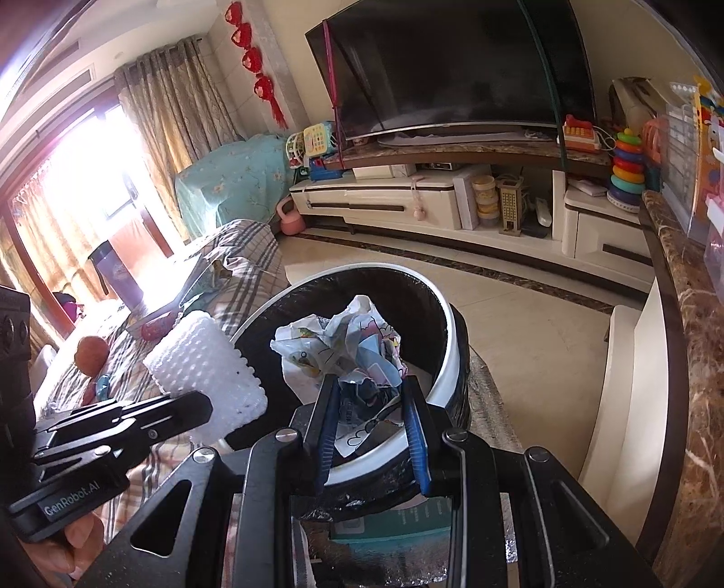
what is distance of the point at (577, 407) to the camera
Answer: 0.511 meters.
Assess if the point at (160, 326) is at a larger distance from the camera than the point at (554, 314).
Answer: no
What's the camera's distance to the point at (304, 343)?
Answer: 0.135 meters or so.
What's the as-the-crow-flies distance from the point at (258, 345) to the point at (304, 343)?
Answer: ~0.145 meters
